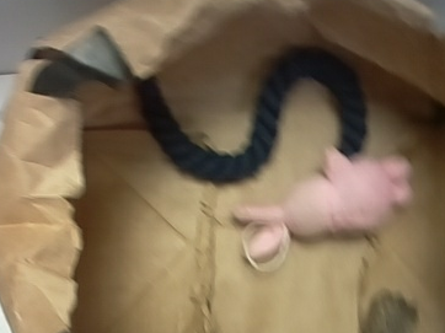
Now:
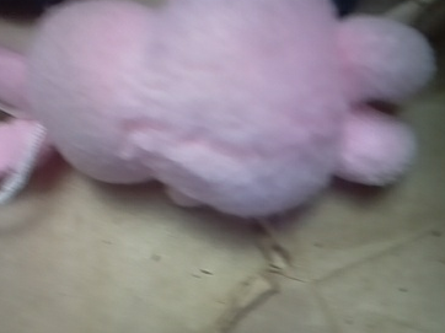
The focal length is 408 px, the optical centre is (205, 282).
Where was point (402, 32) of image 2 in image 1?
[400, 160]
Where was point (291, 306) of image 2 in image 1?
[386, 256]
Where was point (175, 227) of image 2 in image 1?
[332, 243]
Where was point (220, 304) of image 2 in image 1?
[360, 265]
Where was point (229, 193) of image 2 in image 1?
[366, 225]
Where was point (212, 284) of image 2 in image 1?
[354, 259]
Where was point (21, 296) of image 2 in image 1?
[284, 290]
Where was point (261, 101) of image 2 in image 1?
[374, 197]
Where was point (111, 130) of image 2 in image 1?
[326, 218]
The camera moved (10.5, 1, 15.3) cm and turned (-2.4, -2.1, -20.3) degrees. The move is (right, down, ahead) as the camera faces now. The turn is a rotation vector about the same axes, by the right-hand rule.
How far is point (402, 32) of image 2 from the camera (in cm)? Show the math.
Match in image 1: (400, 160)
Lens distortion: too large to triangulate
Depth ≈ 6.9 cm
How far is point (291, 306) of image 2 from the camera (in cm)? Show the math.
Match in image 1: (386, 256)
Lens distortion: small
With the camera's turn undone = (386, 256) rotated by (2.4, 2.1, 20.3) degrees = (405, 307)
Shift in x = 405 − 291 = 114 px
Pixels from centre = 405 − 205 = 200 px
Depth = (focal length × move right − pixels from centre × move ahead) ÷ shift = (408 × 10.5 − 200 × 15.3) ÷ 114 = (4284 − 3060) ÷ 114 = 1224 ÷ 114 = 10.7 cm
